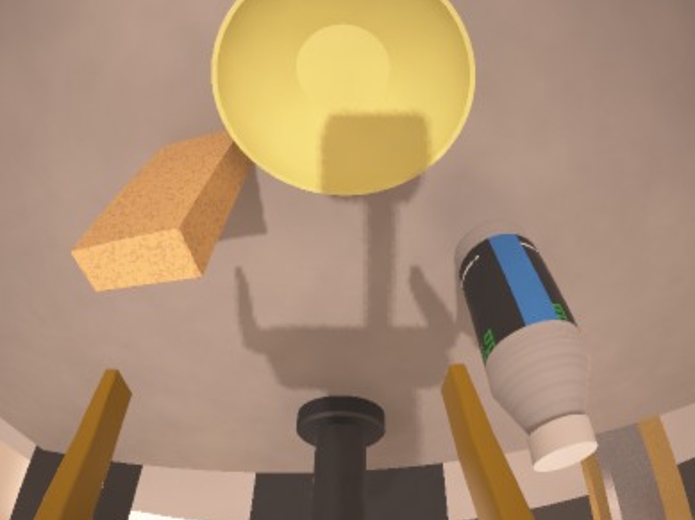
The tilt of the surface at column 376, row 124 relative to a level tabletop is 38 degrees.
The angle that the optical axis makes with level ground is 52 degrees.
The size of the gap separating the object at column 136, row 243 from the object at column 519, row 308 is 5.1 in.
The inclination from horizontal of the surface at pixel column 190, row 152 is 90 degrees.
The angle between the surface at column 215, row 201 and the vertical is 0 degrees.
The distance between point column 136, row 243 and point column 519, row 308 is 6.3 in.
